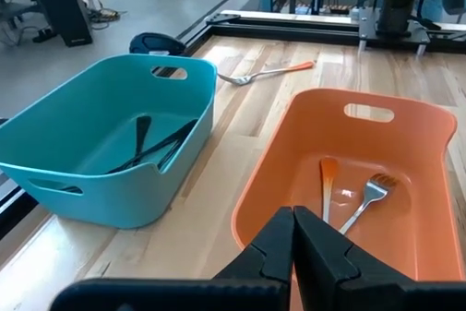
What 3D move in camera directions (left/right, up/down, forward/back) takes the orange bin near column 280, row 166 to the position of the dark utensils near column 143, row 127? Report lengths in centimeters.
16.9 cm to the left, 5.0 cm up, 12.0 cm forward

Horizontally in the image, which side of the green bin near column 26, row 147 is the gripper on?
right

